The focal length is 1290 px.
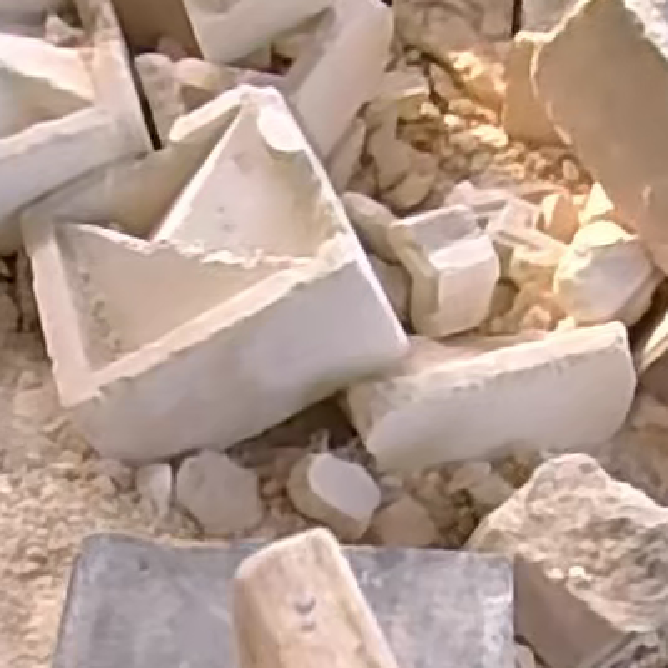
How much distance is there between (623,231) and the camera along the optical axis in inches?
33.86

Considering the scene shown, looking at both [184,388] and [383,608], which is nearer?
[383,608]

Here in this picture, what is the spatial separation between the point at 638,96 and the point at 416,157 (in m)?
0.239

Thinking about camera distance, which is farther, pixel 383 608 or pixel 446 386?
pixel 446 386

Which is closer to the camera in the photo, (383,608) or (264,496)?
(383,608)

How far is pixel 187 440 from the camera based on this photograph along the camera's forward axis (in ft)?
2.628

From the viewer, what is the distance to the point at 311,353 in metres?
0.798

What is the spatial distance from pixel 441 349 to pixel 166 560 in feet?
0.835

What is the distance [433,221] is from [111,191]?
0.724 ft

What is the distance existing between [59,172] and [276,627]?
0.452m

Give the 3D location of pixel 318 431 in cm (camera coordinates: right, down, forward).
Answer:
(-1.1, 6.4, 83.8)

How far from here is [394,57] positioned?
1.075 metres

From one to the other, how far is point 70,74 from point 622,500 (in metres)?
0.475

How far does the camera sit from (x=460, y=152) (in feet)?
3.417

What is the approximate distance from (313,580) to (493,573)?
20.5cm

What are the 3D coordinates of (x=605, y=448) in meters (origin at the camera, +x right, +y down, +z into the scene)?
(0.179, 0.076, 0.859)

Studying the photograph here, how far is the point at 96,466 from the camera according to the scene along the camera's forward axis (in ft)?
2.620

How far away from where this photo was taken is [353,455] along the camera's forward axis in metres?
0.824

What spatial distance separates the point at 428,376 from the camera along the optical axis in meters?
0.784

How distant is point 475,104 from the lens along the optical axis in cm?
105.1

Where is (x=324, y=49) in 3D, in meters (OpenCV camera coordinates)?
(-0.007, -0.204, 0.943)
